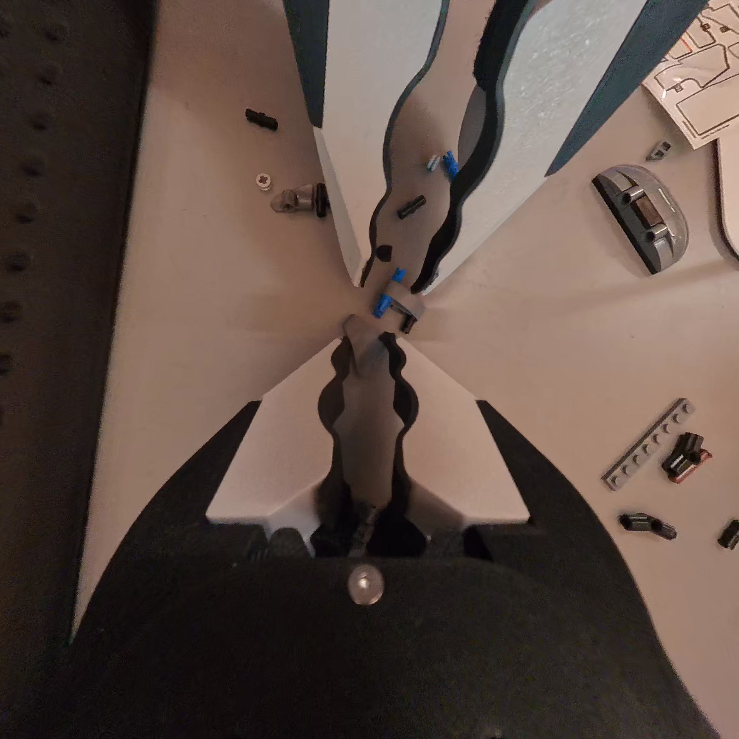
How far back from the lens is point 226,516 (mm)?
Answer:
63mm
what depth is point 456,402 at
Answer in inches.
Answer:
3.7in
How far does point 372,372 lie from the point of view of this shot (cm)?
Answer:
15.9cm
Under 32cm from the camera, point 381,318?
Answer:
yes
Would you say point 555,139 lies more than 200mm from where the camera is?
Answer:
no
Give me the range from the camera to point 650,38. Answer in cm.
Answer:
7.3cm
